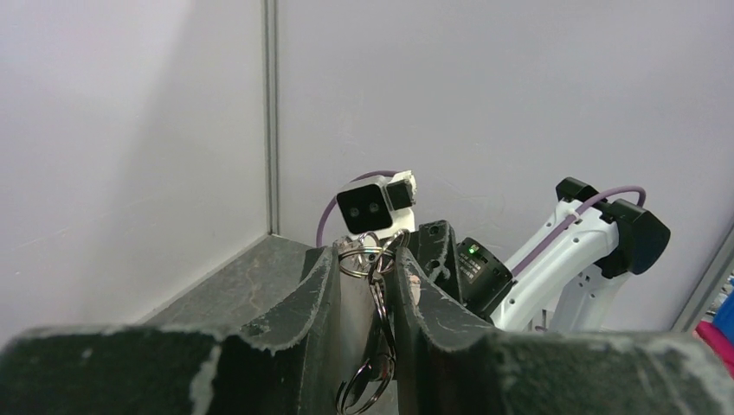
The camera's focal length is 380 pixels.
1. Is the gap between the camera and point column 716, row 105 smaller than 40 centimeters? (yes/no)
No
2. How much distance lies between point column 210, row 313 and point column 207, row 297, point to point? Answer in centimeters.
About 5.5 centimeters
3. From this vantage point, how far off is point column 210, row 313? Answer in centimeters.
About 78.7 centimeters
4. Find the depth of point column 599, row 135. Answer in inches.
About 28.0 inches
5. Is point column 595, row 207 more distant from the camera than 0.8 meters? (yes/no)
No
